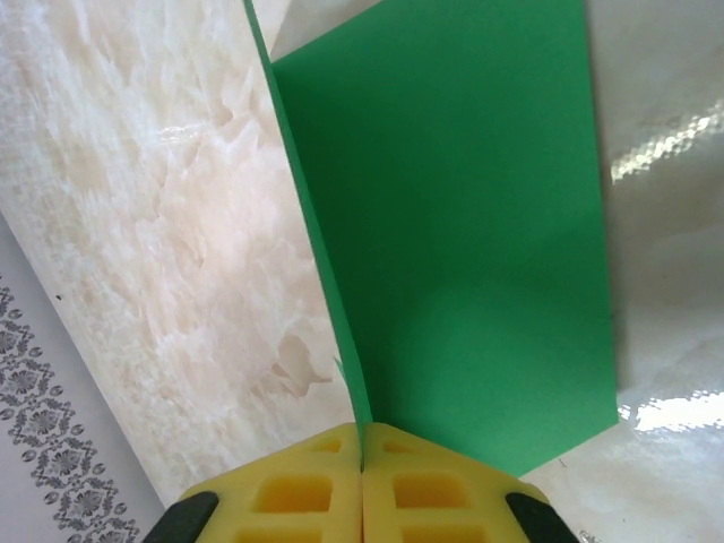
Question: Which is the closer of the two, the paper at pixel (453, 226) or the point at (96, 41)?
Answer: paper at pixel (453, 226)

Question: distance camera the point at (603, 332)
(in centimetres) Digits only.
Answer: 9.9

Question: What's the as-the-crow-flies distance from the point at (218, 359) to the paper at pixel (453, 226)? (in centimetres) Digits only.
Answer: 19.5

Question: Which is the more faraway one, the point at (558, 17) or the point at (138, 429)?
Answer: point at (138, 429)

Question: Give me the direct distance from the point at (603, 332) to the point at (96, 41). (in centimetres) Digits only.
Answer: 26.0

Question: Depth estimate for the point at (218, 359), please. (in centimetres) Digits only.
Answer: 26.0

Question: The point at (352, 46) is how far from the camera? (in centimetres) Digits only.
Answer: 11.0

